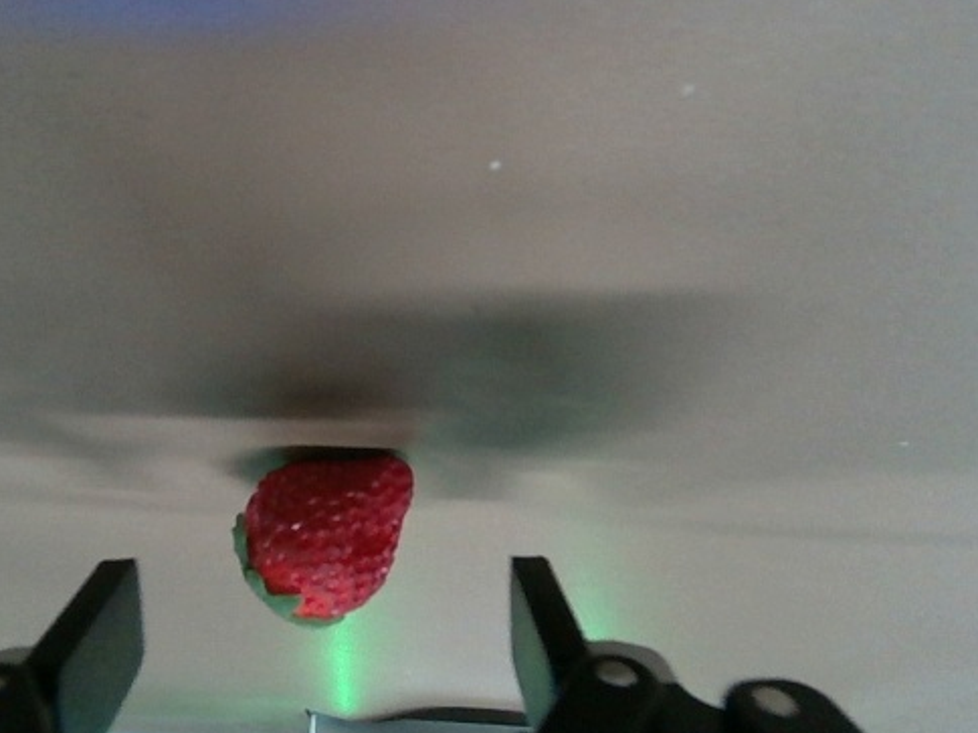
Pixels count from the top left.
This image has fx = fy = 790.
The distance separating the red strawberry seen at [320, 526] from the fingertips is 1 inch.
